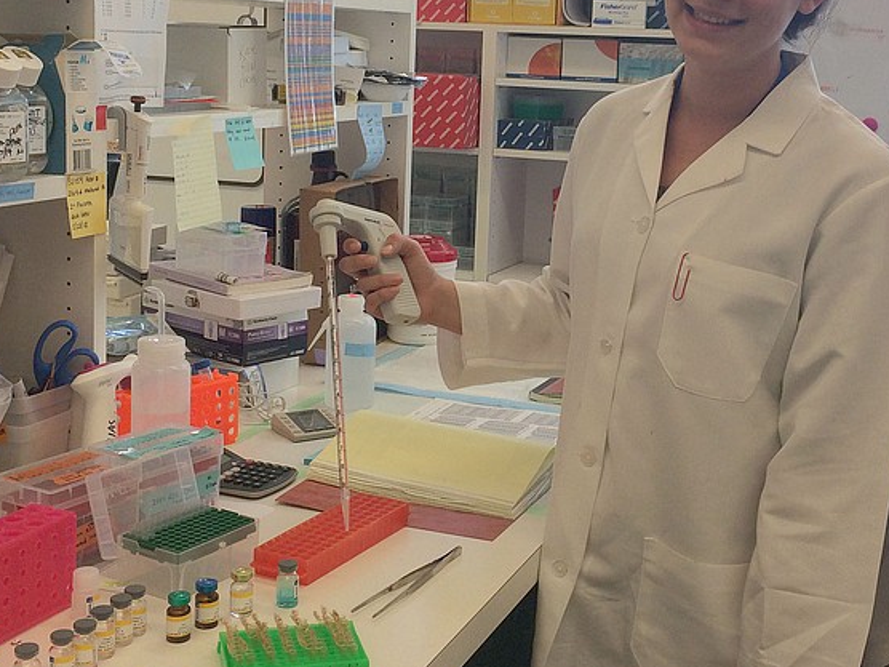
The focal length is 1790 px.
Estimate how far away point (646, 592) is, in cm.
170.6
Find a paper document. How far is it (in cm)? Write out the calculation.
Position in the image: (438, 464)
Opposite edges: (323, 448), (550, 480)
Size in the image = sqrt((550 - 323)**2 + (480 - 448)**2) = 229 px
Actual size ~ 25.5 cm
Distance = focal length * actual size / size in the image = 1790 * 25.5 / 229 = 199.3 cm
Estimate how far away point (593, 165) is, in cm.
183.5
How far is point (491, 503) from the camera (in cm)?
189.1
